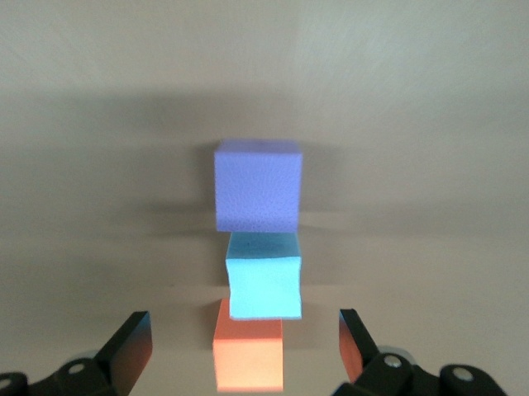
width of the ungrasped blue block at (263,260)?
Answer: approximately 4.6 centimetres
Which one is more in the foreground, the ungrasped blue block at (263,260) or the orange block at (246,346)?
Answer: the ungrasped blue block
